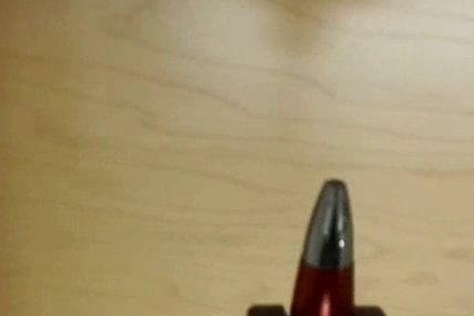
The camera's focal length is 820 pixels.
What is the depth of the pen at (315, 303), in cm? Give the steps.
Real span ≈ 1.2 cm
Endpoints: (291, 301), (353, 307)
Span in the image = √((353 - 291)² + (307 - 301)²) = 62 px
Depth = focal length × real span / span in the image = 820 × 1.2 / 62 = 15.9 cm
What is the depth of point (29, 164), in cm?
32.3
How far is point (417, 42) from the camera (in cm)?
28.1
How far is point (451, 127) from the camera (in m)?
0.296
